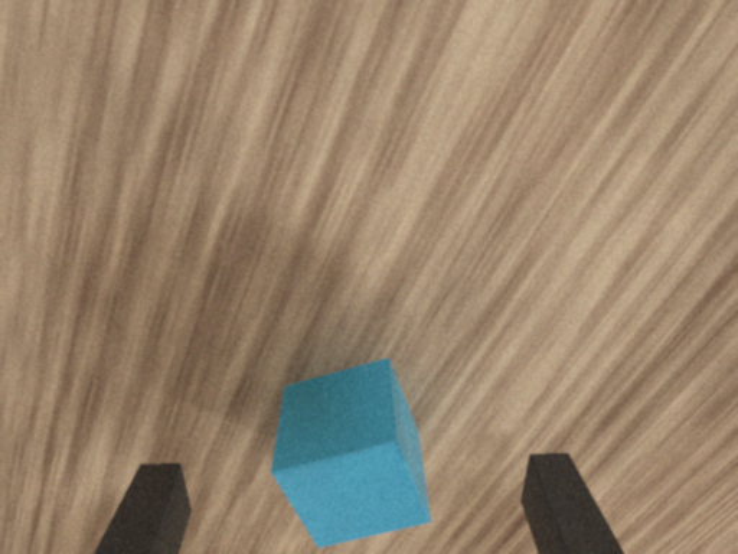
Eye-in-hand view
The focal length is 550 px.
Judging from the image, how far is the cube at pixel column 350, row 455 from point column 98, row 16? Approximately 96 mm
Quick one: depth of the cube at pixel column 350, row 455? Approximately 115 mm
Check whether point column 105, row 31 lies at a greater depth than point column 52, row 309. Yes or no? No
